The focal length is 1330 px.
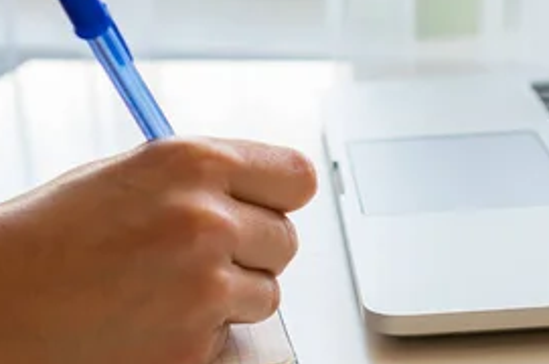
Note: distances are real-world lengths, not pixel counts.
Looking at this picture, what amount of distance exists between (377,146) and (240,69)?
1.01ft

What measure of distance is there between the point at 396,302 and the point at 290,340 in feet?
0.17

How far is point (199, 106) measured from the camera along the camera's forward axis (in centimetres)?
100

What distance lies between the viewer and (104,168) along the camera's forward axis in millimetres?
541

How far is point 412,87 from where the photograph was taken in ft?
3.09

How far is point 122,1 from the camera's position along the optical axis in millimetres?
1614

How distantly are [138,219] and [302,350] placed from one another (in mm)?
105

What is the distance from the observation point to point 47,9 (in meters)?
1.70

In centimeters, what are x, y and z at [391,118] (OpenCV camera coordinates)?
(8, -4, 87)

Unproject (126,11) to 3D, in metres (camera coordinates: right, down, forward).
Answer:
(-0.18, -0.21, 1.61)

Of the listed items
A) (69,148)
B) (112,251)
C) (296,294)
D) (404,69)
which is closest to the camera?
(112,251)

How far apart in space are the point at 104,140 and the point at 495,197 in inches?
13.0

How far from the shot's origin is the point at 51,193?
1.77ft

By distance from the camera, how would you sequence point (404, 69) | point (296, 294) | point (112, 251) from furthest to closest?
point (404, 69)
point (296, 294)
point (112, 251)

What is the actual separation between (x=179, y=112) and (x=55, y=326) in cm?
48

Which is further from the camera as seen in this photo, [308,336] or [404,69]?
[404,69]

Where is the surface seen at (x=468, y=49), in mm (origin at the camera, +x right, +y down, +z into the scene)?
(230, -157, 1568)

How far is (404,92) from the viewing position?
0.93 meters

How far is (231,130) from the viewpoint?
0.94 m

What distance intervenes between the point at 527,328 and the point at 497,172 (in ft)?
0.59

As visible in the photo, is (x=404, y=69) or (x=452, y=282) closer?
(x=452, y=282)

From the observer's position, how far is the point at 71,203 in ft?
1.73

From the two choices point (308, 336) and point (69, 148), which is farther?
point (69, 148)
